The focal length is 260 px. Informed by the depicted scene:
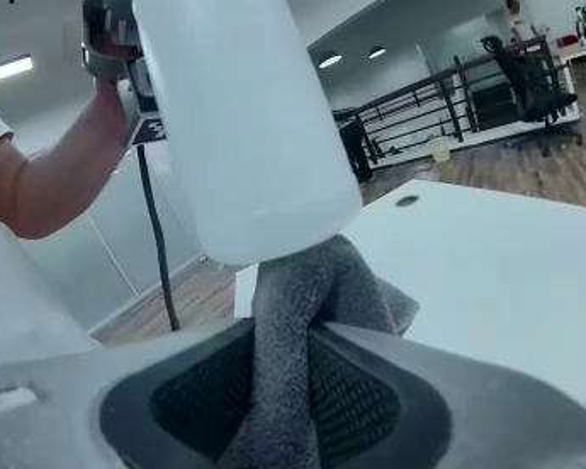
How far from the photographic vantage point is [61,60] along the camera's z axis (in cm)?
220.7

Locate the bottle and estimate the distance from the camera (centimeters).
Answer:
[236, 75], 7.7 centimeters

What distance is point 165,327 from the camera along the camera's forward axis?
89.49 inches

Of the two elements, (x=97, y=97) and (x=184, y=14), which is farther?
(x=97, y=97)

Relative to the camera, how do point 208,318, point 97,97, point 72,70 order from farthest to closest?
point 72,70 → point 208,318 → point 97,97

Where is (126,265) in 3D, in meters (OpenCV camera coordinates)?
(-2.254, 0.492, 3.163)

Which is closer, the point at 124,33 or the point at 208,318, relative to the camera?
the point at 124,33

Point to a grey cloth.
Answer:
(286, 415)

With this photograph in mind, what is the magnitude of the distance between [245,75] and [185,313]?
2.56 meters

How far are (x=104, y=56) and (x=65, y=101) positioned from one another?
4152 millimetres

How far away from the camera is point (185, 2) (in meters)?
0.07

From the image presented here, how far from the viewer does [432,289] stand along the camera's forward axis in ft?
1.15

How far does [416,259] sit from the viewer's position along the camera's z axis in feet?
1.39

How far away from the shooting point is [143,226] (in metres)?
3.29

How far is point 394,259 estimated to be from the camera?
0.46 metres

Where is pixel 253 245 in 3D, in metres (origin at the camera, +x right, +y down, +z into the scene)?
(-0.014, 0.004, 0.092)

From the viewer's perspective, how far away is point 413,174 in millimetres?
2790

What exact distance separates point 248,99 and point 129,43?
0.15m

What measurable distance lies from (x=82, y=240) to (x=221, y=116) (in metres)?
3.86
